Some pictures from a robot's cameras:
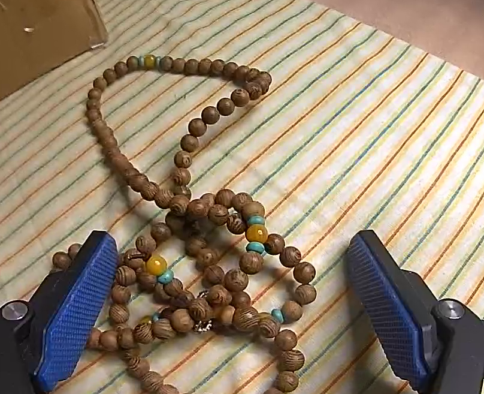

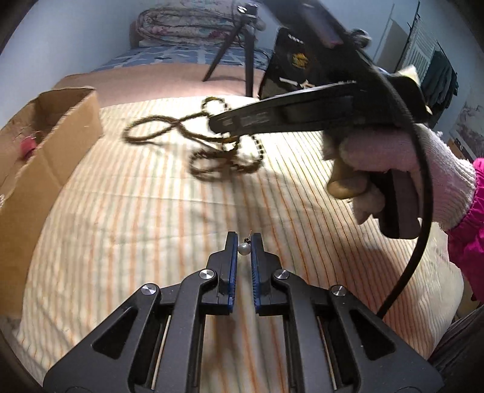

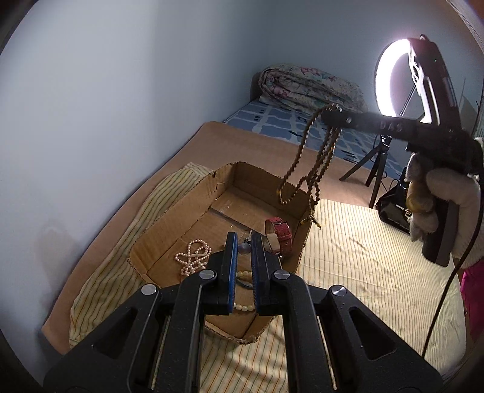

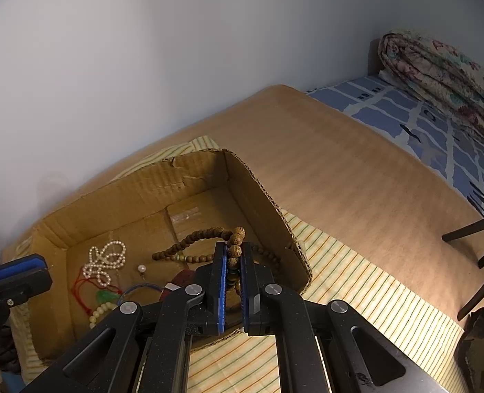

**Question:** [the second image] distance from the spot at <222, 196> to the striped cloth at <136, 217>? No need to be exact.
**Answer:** I get 8 cm.

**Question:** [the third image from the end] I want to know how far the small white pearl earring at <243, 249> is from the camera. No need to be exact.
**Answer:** The camera is 12 cm from the small white pearl earring at <243, 249>.

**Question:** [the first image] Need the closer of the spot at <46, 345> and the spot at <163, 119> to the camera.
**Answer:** Pretty sure it's the spot at <46, 345>.

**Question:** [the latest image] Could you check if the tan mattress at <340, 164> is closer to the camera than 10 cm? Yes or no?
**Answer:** no

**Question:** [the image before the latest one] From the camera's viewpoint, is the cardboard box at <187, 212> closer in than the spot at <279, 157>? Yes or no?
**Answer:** yes

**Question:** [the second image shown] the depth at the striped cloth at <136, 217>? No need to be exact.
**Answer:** Approximately 13 cm.

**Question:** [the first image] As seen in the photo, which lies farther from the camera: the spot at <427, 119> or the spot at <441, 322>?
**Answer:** The spot at <427, 119>, I'd say.

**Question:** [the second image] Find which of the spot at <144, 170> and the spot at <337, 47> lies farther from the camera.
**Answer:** It's the spot at <144, 170>.

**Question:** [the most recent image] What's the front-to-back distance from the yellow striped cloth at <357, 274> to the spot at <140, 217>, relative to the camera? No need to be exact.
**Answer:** Estimated 4 cm.

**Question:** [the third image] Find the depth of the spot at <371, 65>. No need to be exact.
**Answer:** Roughly 97 cm from the viewpoint.

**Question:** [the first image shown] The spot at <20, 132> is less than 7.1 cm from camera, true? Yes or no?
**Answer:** no

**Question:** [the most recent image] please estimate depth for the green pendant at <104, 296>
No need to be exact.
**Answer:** Roughly 17 cm.

